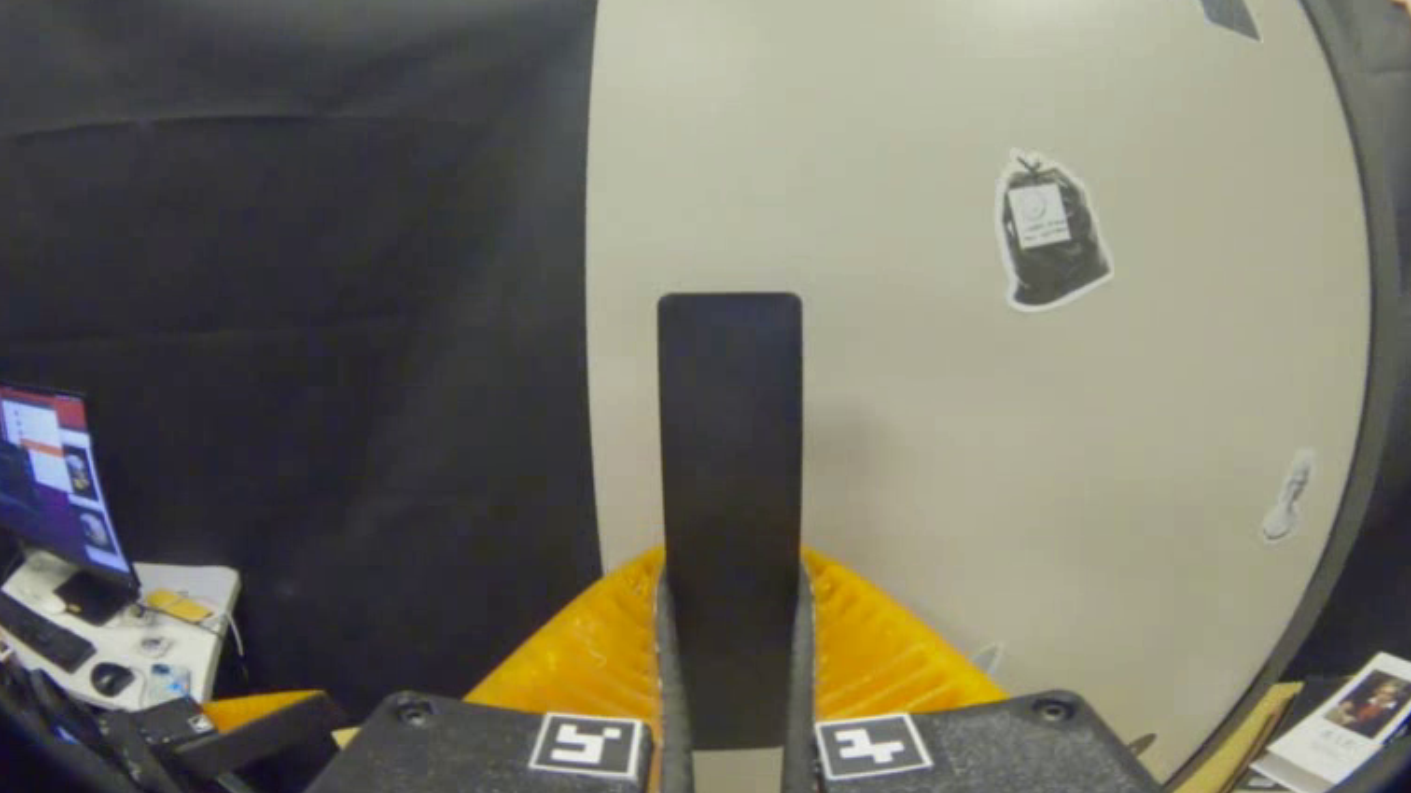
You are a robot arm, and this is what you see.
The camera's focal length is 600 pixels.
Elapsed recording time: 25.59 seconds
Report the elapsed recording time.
The elapsed recording time is 25.59 seconds.
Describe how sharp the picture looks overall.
Slightly soft, with fine details blurred.
Would a ruler show the object at (730, 482) as wider than 5.5 cm? Return a boolean.
False
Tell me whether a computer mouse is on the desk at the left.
Yes, there is.
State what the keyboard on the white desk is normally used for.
It is used for typing and entering commands into a computer.
